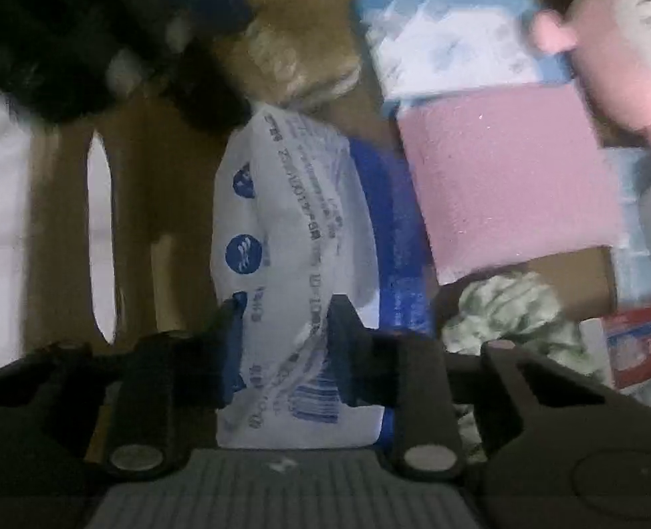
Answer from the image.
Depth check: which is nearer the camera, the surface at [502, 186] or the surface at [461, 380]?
Should be the surface at [461, 380].
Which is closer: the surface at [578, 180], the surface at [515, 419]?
The surface at [515, 419] is closer.
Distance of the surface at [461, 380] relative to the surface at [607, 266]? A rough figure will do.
Approximately 19 cm.
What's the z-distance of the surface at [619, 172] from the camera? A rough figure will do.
That's 24 cm.
